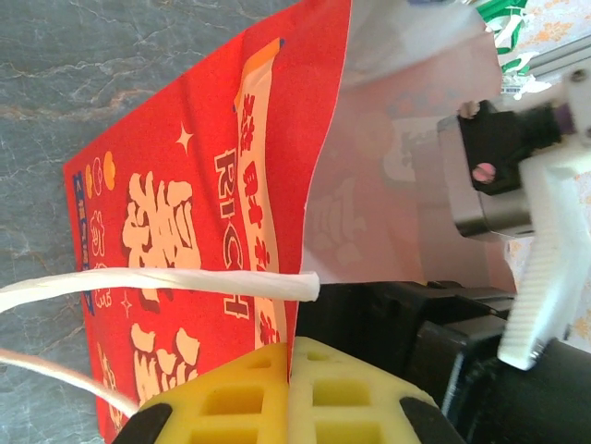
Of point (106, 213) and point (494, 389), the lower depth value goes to point (494, 389).
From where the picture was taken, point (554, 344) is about 9.7 centimeters away.
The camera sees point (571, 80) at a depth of 8.5 centimeters.
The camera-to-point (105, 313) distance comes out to 22.6 centimeters.
